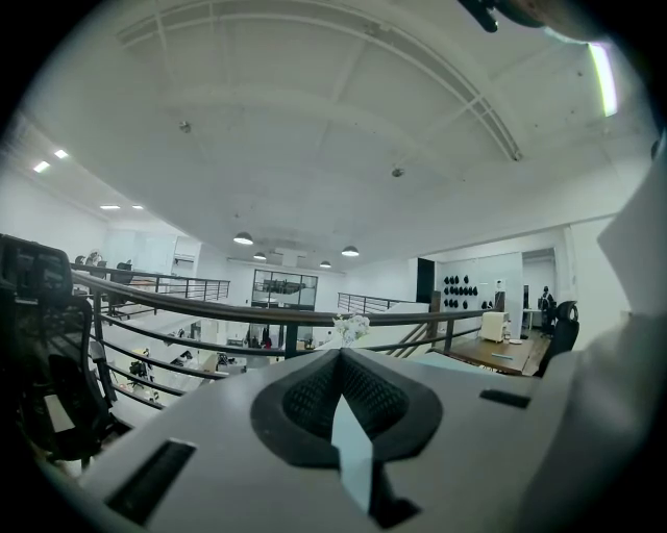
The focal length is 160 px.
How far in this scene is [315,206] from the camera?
3938 mm

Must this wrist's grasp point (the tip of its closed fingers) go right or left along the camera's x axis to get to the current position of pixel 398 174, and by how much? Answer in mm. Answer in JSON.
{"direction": "right", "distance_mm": 891}

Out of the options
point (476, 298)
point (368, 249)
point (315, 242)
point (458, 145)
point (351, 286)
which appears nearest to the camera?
point (458, 145)

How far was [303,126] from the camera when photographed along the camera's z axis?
73.02 inches

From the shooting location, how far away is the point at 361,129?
6.097 ft

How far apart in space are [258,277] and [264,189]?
15.318 feet

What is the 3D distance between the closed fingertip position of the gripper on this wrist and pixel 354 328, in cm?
50.5

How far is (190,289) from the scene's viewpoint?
12.043 feet

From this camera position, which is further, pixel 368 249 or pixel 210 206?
pixel 368 249

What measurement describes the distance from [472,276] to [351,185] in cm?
396.6

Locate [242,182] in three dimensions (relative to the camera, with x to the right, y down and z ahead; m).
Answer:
(-2.100, -1.936, 2.994)

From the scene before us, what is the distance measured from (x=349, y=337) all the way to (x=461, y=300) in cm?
486.6

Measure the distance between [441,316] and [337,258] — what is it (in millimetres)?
6128

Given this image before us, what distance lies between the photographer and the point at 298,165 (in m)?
2.63

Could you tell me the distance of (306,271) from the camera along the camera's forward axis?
7472 millimetres

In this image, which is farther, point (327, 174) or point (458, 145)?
point (327, 174)

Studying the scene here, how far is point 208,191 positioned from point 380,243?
16.104 ft

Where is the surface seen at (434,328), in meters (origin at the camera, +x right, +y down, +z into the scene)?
(2.093, 1.285, 2.909)

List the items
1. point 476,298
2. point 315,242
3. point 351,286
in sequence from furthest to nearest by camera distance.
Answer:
point 351,286 → point 315,242 → point 476,298

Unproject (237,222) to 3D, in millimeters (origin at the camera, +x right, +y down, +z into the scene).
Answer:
(-3273, -1534, 4638)

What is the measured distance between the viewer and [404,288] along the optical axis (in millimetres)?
4467

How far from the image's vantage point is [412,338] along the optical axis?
2.93 metres

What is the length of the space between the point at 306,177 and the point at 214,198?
259.6 centimetres

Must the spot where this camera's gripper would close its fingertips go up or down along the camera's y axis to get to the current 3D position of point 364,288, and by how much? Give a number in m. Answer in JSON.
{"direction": "down", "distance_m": 0.803}

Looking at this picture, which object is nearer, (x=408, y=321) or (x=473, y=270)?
(x=408, y=321)

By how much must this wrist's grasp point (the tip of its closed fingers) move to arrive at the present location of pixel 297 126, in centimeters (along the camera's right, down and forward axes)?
(-57.5, -218.0, 173.8)

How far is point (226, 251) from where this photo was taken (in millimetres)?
5840
